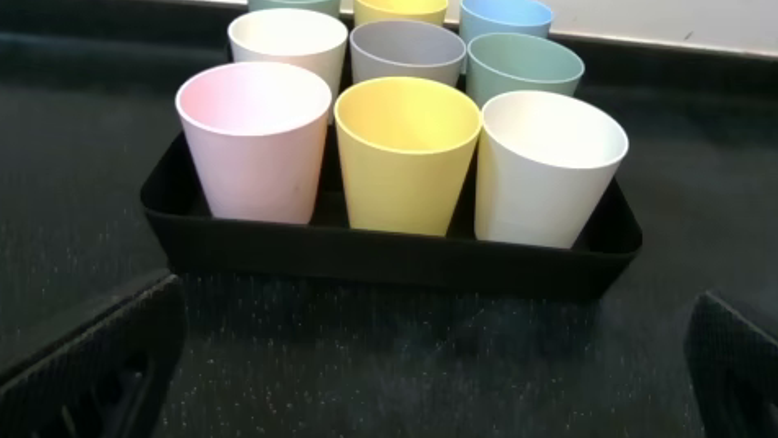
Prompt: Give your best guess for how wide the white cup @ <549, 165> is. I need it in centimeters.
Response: 6.5 cm

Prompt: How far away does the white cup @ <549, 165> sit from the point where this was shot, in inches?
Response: 9.6 in

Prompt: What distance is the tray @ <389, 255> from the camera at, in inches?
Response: 10.6 in

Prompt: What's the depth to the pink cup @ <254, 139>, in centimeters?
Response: 24.1 cm

